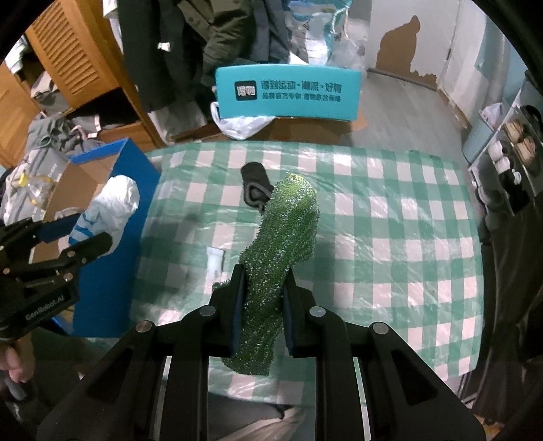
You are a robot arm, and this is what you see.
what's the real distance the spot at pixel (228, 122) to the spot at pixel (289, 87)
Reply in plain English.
The distance from the spot at pixel (228, 122) to the spot at pixel (289, 87) is 17.7 cm.
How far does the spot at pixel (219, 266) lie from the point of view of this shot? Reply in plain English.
The spot at pixel (219, 266) sits 28.3 cm from the camera.
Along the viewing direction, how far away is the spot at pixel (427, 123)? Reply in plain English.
The camera sees the spot at pixel (427, 123) at a depth of 85.5 cm.
